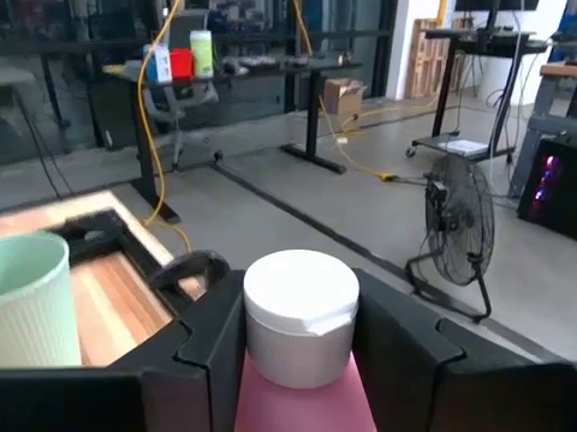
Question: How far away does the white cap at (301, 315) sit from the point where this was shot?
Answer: 0.08 m

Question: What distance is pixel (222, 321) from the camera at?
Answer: 0.07 m

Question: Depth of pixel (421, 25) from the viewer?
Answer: 4.97 m

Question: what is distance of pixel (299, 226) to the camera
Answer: 2.25 m

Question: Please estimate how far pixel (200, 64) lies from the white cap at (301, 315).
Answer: 2.18 m

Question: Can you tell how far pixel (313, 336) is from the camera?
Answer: 0.08 m

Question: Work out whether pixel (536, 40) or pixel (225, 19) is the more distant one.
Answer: pixel (225, 19)

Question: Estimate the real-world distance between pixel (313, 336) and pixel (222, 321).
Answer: 0.02 m

